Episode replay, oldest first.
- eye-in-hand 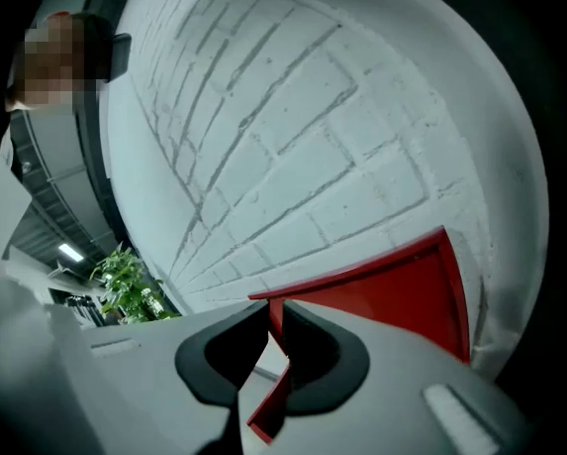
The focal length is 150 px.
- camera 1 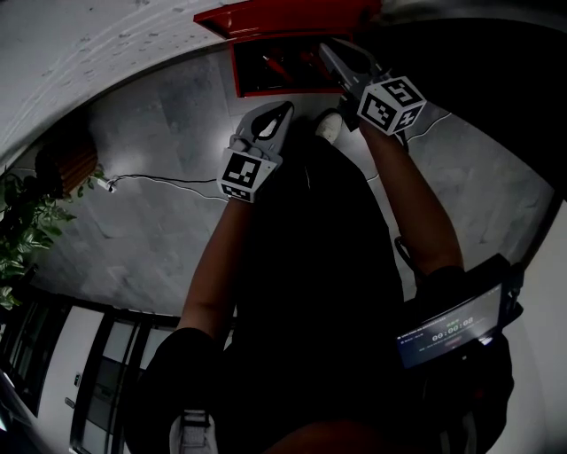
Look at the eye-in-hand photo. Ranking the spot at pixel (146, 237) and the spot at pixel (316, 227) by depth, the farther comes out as the spot at pixel (146, 237).
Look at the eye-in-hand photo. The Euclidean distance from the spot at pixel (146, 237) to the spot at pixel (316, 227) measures 120.4 centimetres.
